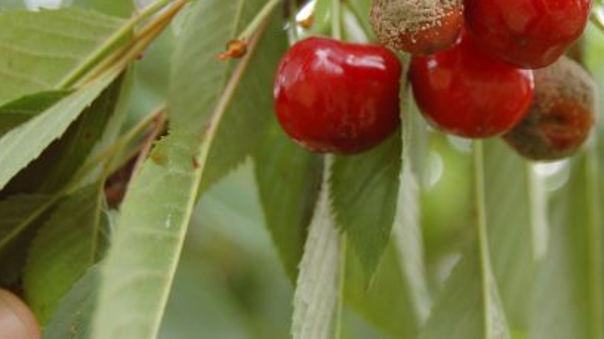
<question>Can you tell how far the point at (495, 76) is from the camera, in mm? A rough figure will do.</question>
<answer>253 millimeters.</answer>
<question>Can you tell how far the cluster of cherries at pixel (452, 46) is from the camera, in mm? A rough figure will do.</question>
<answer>249 millimeters.</answer>
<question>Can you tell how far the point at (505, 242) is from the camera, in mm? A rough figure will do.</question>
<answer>371 millimeters.</answer>
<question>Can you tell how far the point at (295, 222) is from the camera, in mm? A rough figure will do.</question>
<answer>289 millimeters.</answer>
